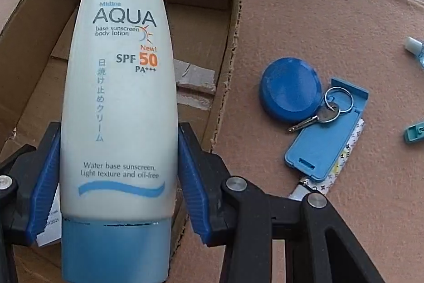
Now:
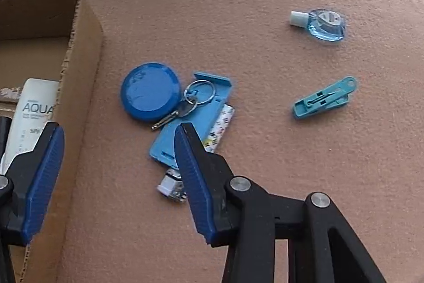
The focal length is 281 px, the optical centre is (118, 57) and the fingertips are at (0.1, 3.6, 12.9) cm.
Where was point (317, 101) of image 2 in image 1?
out of view
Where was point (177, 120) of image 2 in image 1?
[317, 125]
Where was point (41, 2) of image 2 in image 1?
out of view
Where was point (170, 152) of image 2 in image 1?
[308, 160]
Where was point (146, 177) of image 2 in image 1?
[276, 184]
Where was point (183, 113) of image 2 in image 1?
[326, 120]
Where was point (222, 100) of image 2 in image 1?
[360, 112]
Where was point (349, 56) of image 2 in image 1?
out of view
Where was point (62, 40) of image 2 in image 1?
[183, 9]
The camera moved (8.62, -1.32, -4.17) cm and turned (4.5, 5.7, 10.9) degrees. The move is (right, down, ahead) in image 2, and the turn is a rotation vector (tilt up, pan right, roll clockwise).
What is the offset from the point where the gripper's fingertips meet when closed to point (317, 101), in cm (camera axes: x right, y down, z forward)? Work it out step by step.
Match in image 1: out of view, so can't triangulate
Estimated depth ~ 17.2 cm
Right of the camera ~ 15.1 cm
Down from the camera ~ 3.4 cm
From the fingertips = (right, down, depth) - fingertips = (15.1, 3.4, 17.2) - (0.1, 3.6, 12.9) = (15.0, -0.2, 4.3) cm
Between the fingers? no
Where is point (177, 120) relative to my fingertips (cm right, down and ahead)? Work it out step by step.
Match in image 1: (317, 125)
Lens distortion: too large to triangulate
Estimated depth ~ 21.1 cm
Right of the camera ~ 4.6 cm
Down from the camera ~ 4.9 cm
From the fingertips = (right, down, depth) - fingertips = (4.6, 4.9, 21.1) - (0.1, 3.6, 12.9) = (4.5, 1.3, 8.2) cm
Between the fingers? no
